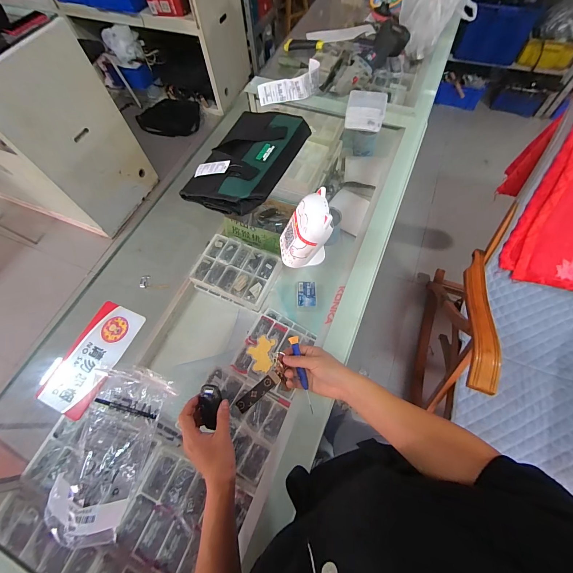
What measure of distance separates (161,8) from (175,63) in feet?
1.234

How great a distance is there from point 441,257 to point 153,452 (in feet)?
5.166

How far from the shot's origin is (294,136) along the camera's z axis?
26.70 inches

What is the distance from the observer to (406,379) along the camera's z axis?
1.271 meters

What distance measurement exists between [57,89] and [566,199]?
2.017 m

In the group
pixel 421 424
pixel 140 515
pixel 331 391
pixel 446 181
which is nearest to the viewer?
pixel 421 424

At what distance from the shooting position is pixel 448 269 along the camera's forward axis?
1.495 m

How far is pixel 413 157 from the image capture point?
0.696 meters

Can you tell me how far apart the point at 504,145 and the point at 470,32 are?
0.777 m

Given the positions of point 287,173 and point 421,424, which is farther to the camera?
point 287,173

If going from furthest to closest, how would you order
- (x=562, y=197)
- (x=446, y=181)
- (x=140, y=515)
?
(x=446, y=181)
(x=562, y=197)
(x=140, y=515)

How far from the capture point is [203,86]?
216.8 cm

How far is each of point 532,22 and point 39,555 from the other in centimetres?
301.3

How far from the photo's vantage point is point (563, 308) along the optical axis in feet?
3.255

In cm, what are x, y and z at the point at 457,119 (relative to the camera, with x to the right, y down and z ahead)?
(127.5, -124.5, 205.5)

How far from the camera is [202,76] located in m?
2.099

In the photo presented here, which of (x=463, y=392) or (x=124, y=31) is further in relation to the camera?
(x=124, y=31)

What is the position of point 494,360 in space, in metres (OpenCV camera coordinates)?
(0.554, 0.197, 0.734)

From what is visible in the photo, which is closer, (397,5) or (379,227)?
(379,227)

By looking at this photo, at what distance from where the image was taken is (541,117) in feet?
6.143

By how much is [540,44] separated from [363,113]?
1894 mm

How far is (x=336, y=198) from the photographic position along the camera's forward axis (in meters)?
1.009

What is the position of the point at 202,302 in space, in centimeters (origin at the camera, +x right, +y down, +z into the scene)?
(-27.3, 5.1, 89.1)
